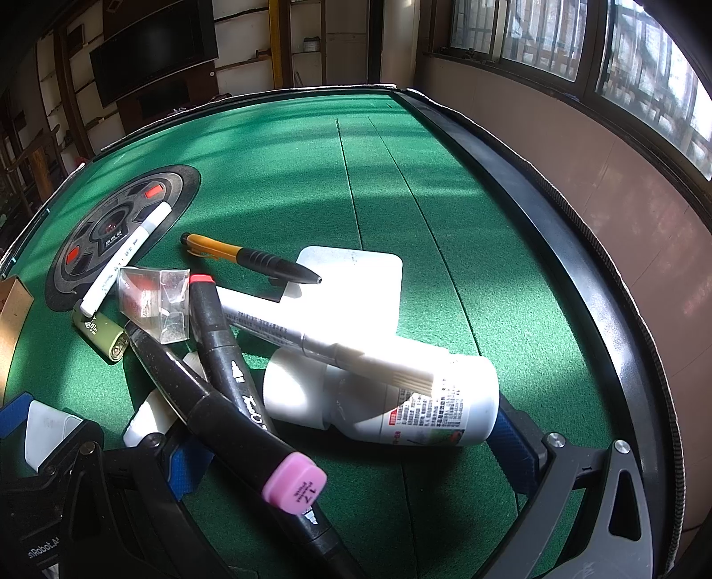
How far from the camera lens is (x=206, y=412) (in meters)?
0.065

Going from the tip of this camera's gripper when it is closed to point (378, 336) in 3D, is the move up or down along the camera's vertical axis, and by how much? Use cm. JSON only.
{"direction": "up", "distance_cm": 2.6}

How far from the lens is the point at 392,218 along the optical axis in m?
0.187

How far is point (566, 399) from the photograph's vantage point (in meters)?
0.106

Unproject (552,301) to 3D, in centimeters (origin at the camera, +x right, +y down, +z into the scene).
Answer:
(12.8, 0.1, 14.3)

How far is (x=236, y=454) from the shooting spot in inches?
2.17

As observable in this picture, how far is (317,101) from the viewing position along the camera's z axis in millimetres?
416

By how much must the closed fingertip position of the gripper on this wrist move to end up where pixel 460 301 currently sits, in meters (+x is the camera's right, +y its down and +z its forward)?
(0.058, -0.036, 0.015)

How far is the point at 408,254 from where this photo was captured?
16.5 cm

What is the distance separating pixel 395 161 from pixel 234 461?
0.268 meters

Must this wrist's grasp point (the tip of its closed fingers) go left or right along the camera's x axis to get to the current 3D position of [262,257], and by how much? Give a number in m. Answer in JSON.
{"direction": "left", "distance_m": 0.044}

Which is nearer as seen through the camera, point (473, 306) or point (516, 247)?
point (473, 306)

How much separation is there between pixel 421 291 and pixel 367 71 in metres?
2.061

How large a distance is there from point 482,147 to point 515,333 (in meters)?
0.256

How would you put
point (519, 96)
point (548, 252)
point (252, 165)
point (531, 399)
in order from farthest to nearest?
point (519, 96), point (252, 165), point (548, 252), point (531, 399)

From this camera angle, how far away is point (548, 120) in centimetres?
65.2

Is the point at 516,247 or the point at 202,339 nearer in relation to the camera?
the point at 202,339

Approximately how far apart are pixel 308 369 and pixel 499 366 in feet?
0.308

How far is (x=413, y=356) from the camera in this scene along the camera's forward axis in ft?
0.236

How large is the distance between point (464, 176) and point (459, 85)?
4.936 feet

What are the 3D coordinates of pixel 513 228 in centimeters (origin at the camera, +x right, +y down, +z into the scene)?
(12.6, -5.7, 18.6)

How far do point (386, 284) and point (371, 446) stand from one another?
0.223 feet

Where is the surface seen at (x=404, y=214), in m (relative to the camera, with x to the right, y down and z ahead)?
(0.036, -0.062, 0.190)

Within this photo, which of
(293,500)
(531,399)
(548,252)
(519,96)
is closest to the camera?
(293,500)

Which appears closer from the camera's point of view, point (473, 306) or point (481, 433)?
point (481, 433)

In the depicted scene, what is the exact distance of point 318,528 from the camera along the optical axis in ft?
0.208

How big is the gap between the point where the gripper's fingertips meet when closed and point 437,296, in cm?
6.1
